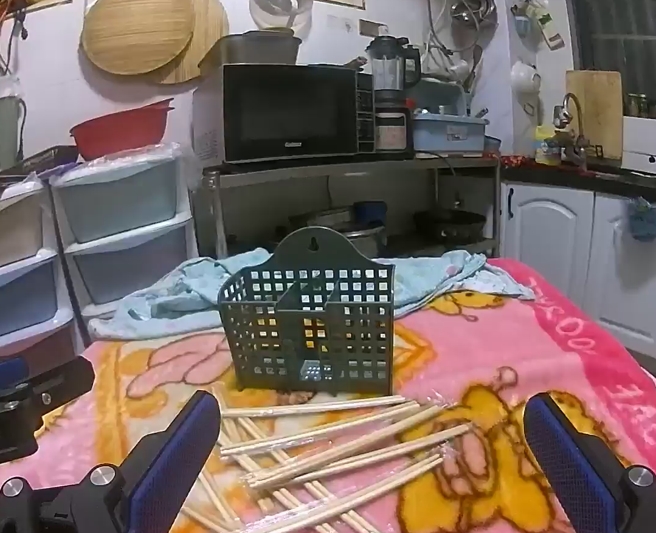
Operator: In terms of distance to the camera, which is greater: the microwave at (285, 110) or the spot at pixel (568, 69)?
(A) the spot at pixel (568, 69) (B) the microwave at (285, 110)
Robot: A
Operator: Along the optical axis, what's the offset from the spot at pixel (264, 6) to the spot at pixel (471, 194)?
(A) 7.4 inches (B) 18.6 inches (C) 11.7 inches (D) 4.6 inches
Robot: B
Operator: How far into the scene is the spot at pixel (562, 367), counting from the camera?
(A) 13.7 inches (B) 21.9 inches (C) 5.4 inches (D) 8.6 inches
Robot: A
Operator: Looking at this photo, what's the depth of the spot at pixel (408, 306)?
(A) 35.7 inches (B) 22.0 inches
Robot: B
